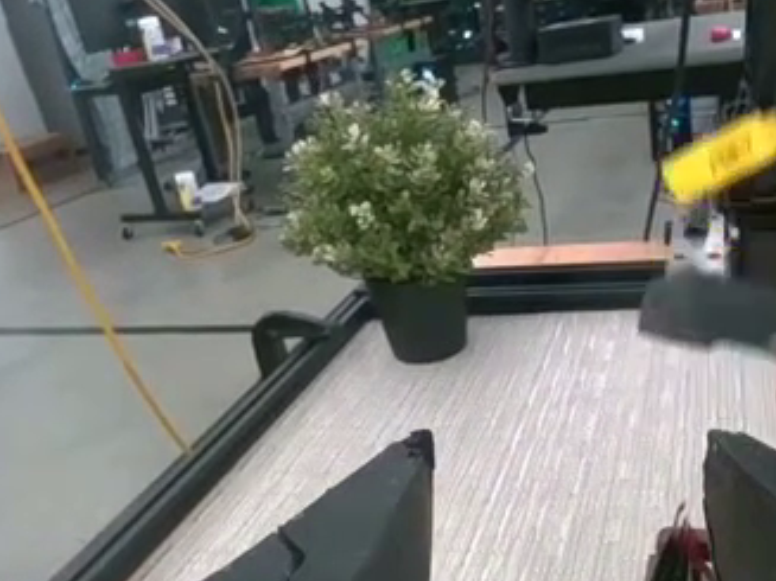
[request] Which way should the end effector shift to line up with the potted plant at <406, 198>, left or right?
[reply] Left.
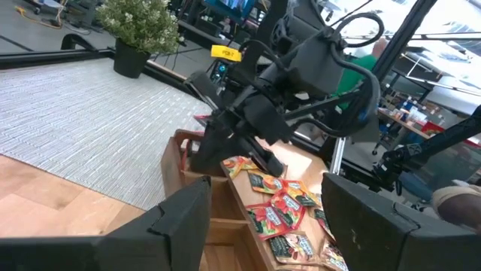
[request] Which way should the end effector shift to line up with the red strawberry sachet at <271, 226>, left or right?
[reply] Right.
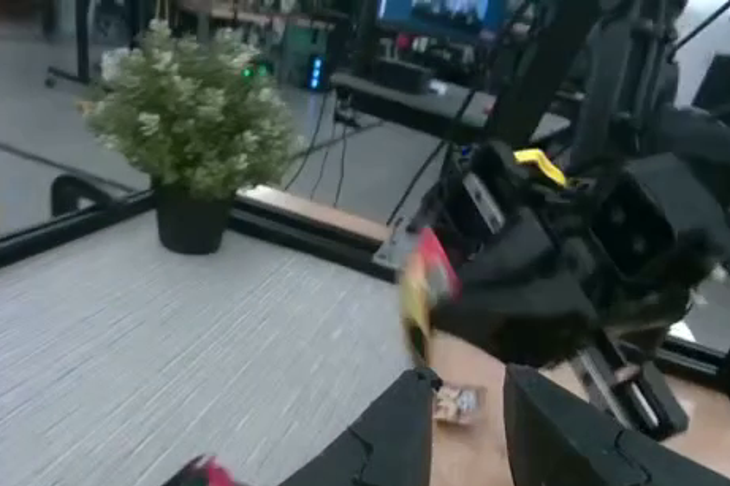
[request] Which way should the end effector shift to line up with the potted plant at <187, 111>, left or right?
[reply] Left.
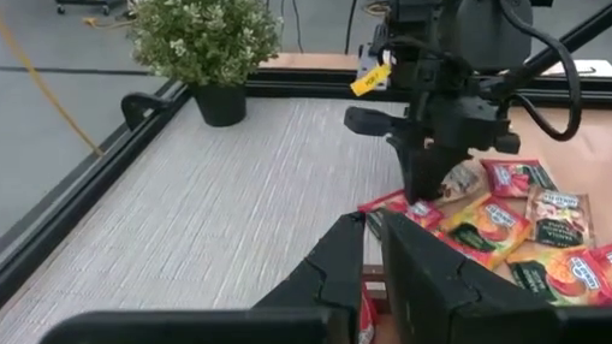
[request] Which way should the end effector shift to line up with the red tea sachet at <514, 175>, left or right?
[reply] Right.
